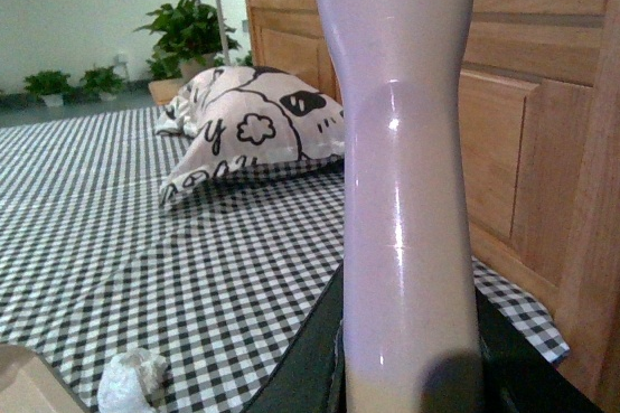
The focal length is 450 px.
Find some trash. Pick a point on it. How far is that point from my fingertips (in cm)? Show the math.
Where the fingertips would meet: at (393, 278), depth ~ 10.0 cm
Trash: at (132, 384), depth ~ 40.5 cm
Ahead = object depth - fingertip depth = 40.5 - 10.0 = 30.5 cm
Right of the fingertips ~ -21.5 cm
Down from the fingertips ~ 16.6 cm
Straight-line distance = sqrt(ahead**2 + right**2 + down**2) = sqrt(30.5**2 + (-21.5)**2 + 16.6**2) = 40.8 cm
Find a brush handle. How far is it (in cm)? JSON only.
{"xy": [396, 129], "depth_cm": 8.4}
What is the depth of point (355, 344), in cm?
7.3
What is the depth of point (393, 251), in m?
0.076
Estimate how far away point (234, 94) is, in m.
0.828
